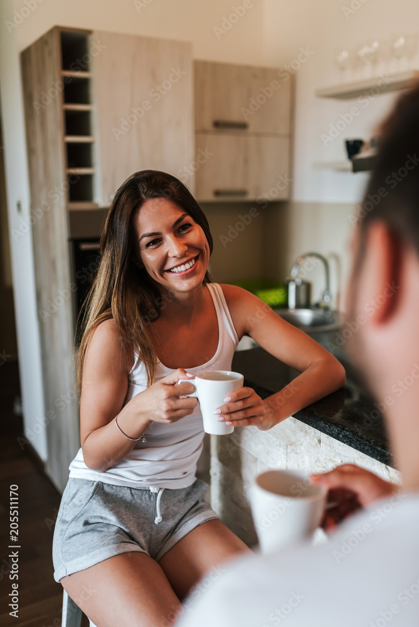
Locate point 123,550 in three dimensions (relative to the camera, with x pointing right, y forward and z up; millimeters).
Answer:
(-179, 1173, -492)

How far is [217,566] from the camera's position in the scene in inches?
48.8

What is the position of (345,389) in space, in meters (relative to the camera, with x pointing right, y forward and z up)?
(0.33, 1.38, -0.19)

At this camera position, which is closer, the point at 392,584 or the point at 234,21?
the point at 392,584

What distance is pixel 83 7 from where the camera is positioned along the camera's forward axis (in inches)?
112

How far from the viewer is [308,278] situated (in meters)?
3.24

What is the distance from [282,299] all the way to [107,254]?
199cm

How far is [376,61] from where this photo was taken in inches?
101

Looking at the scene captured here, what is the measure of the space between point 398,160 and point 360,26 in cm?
269

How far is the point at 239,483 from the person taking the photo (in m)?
1.58

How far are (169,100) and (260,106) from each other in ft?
2.38

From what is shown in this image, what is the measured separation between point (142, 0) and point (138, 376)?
8.18 feet

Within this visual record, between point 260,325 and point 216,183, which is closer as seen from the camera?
point 260,325

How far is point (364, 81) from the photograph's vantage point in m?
2.53

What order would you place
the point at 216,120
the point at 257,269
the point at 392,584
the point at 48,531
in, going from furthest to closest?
the point at 257,269
the point at 216,120
the point at 48,531
the point at 392,584

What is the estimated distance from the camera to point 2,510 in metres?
2.69

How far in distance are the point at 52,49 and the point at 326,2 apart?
4.84 feet

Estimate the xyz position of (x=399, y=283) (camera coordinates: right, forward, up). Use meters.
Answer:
(0.14, 0.42, 0.02)

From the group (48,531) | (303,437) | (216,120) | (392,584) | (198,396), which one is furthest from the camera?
(216,120)

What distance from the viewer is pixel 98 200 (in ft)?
8.34

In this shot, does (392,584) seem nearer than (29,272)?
Yes

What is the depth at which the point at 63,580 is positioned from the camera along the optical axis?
1.21m

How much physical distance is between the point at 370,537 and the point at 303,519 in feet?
0.49
